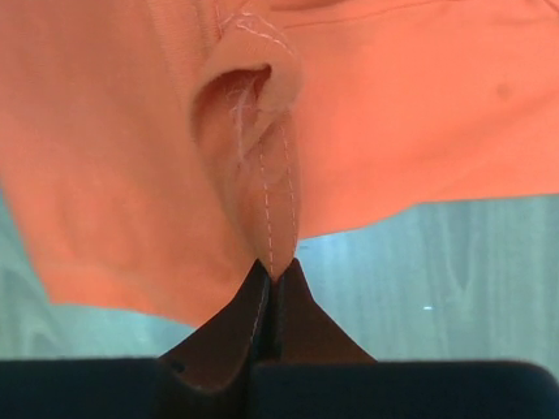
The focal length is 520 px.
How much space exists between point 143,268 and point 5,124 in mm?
81

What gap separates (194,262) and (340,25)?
0.376 feet

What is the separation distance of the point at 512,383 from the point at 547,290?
10.30 inches

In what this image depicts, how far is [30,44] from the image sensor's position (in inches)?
7.54

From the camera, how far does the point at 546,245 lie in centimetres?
25.1

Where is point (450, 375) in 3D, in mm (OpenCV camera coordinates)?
(11, 11, 33)

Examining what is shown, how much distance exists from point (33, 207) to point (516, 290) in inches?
9.15

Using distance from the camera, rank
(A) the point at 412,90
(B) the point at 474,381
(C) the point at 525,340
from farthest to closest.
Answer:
1. (C) the point at 525,340
2. (A) the point at 412,90
3. (B) the point at 474,381

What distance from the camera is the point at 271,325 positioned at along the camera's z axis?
0.100 m

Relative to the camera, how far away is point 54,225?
0.222 metres

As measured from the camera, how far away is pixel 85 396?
0.108 ft

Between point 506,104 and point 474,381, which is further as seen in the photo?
point 506,104

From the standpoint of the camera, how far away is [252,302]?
109 millimetres

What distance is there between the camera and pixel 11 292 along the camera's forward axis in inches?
9.34

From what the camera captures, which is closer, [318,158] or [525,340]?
[318,158]

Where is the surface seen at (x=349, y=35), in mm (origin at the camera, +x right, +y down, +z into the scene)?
(28, -69, 203)

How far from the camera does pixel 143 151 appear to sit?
8.05 inches

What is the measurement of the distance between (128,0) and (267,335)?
0.136 meters

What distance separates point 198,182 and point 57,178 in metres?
0.060

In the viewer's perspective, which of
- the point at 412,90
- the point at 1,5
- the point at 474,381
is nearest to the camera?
the point at 474,381

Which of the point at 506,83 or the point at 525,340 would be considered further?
the point at 525,340

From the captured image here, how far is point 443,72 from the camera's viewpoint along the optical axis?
0.691ft

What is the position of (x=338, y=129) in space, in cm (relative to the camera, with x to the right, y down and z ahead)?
(2.5, -3.3, 21.4)
